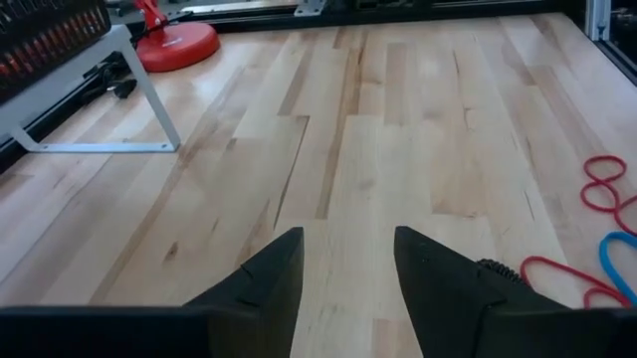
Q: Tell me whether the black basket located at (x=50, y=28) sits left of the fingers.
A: Yes
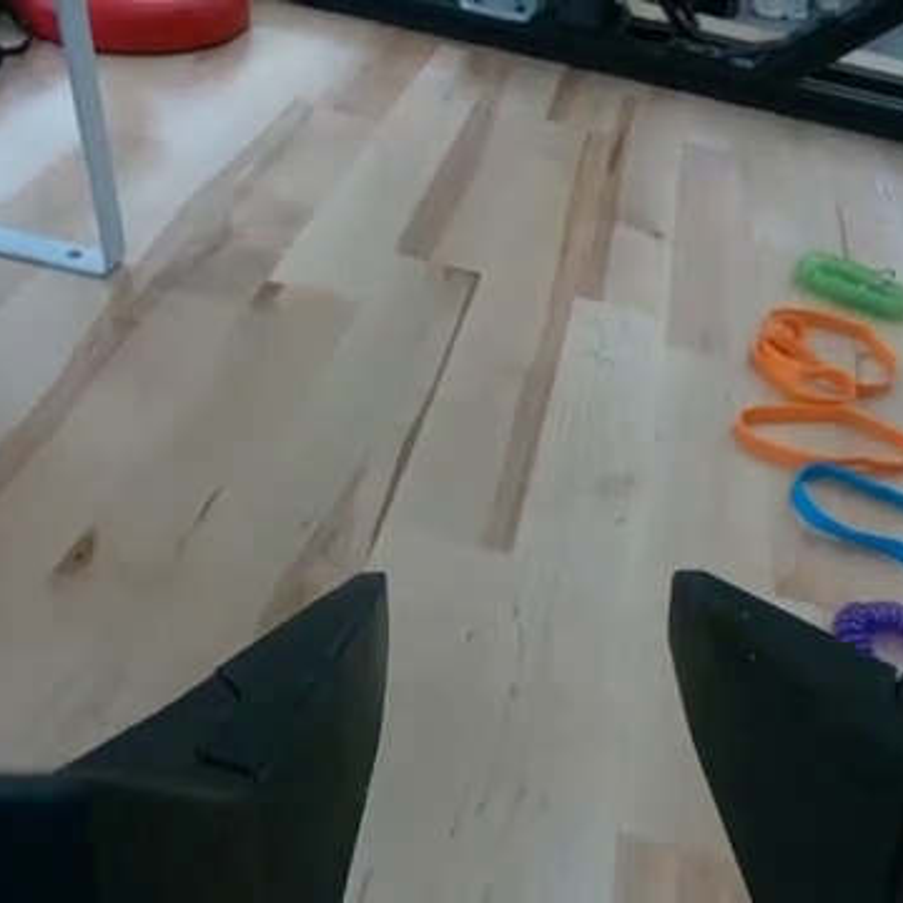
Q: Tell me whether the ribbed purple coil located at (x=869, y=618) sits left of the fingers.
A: No
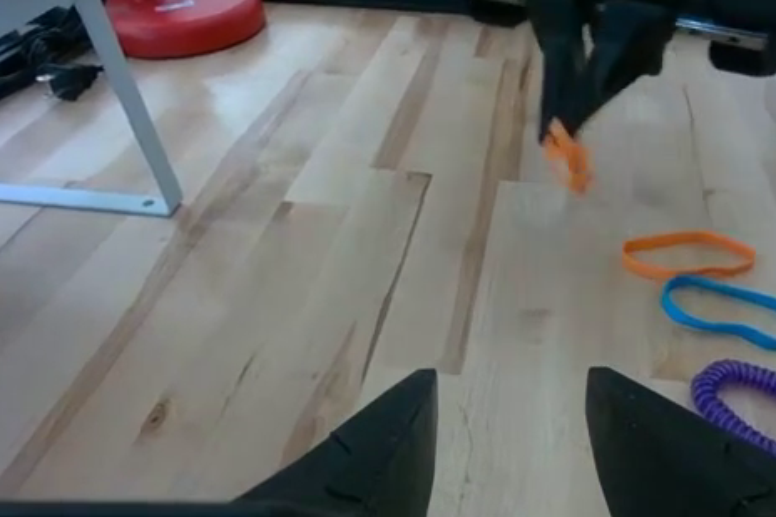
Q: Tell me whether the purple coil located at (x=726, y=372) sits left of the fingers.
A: No
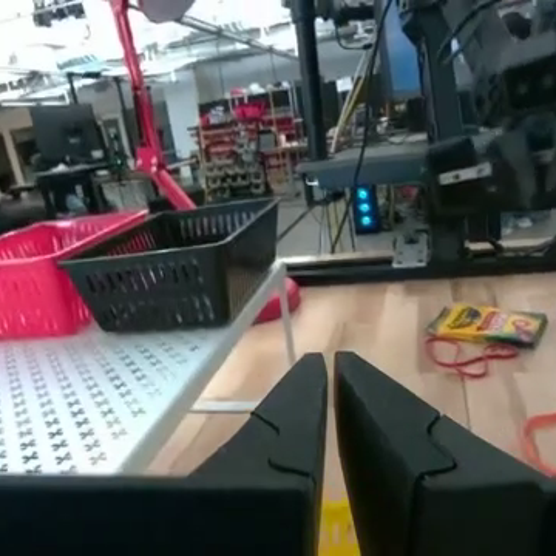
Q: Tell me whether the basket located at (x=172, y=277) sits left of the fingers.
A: Yes
